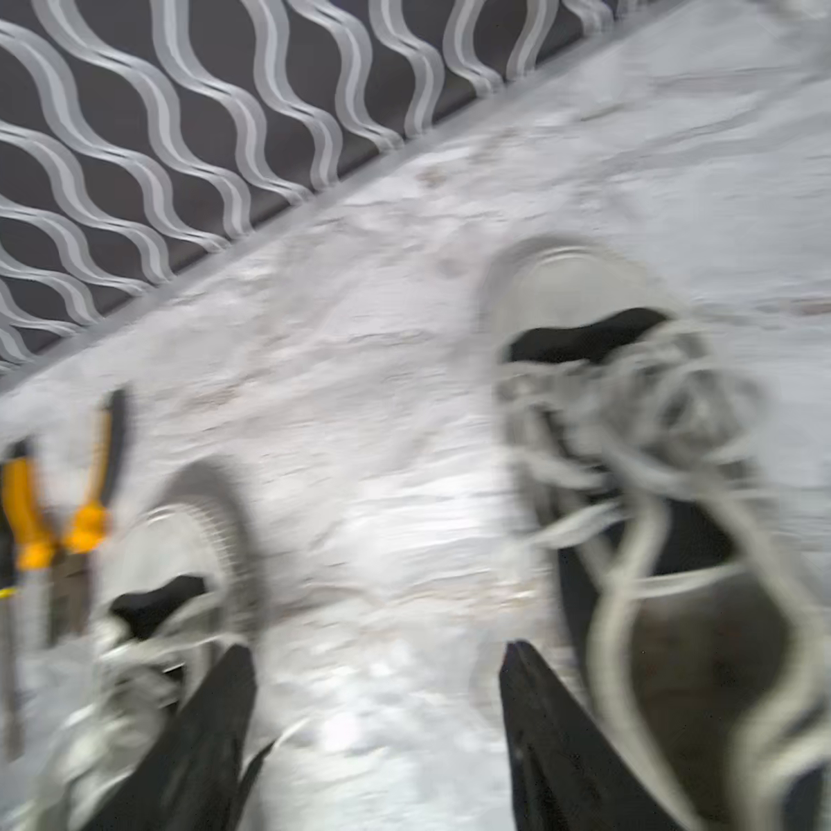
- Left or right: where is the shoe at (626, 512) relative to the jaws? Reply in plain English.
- From the hand's current position, the shoe at (626, 512) is to the right.
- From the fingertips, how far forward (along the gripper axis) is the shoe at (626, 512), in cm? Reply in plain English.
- Ignoring sideways offset, the shoe at (626, 512) is ahead of the fingertips along the tool axis by 6.5 centimetres.
